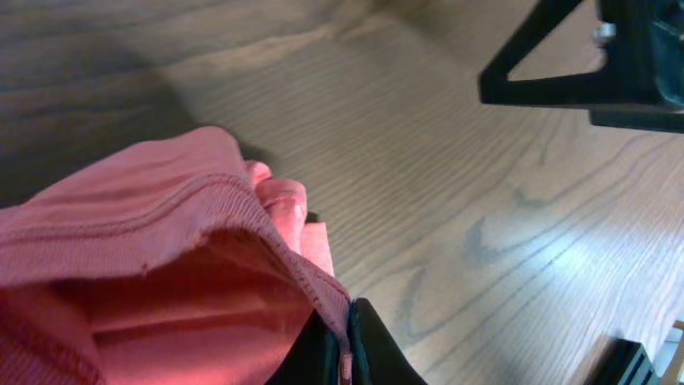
[request] Which sits in front relative to the camera, pixel <359, 316> or pixel <581, 257>?
[reply] Pixel <359, 316>.
[request] Which one is less deep in the scene, pixel <375, 144> or pixel <105, 317>?
[reply] Pixel <105, 317>.
[request] how about pixel <129, 82>, is it farther than 18 inches from the camera
Return a boolean.
[reply] False
[request] What's nearer the camera in this picture, pixel <350, 197> or pixel <647, 328>?
[reply] Pixel <350, 197>.
